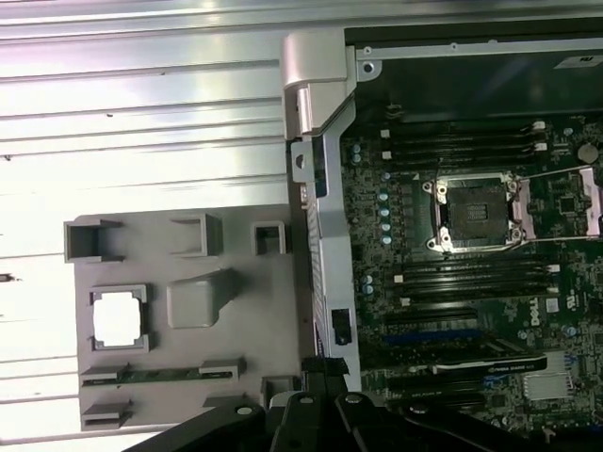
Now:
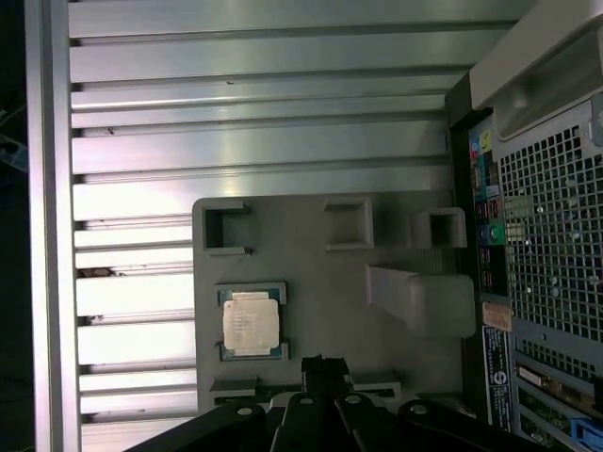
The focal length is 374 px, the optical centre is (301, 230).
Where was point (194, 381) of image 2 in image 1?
[76, 368]
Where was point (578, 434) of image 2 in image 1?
hidden
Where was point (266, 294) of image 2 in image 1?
[130, 294]
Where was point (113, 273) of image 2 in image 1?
[12, 279]
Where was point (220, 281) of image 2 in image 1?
[94, 284]
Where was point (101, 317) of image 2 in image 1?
[2, 316]
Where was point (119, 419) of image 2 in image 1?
[15, 400]
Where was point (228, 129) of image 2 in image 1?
[105, 156]
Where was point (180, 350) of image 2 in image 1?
[66, 341]
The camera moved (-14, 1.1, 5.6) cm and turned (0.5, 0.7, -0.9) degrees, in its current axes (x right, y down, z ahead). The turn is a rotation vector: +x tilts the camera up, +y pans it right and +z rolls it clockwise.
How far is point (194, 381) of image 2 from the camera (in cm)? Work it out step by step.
Same point in image 1: (76, 368)
Lens distortion: small
Without the rotation = (76, 368) rotated by (-0.5, -0.7, 0.9) degrees = (67, 369)
Shift in x = 67 - 194 = -127 px
Pixels from centre = 67 - 301 = -234 px
Depth = (focal length · move right - pixels from centre · move ahead) / shift = (374 · (-14) - (-234) · 5.6) / (-127) = (-5236 - (-1310.4)) / (-127) = -3925.6 / (-127) = 30.9 cm
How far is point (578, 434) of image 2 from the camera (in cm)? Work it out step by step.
Same point in image 1: hidden, so can't triangulate
Estimated depth ≈ 19.2 cm
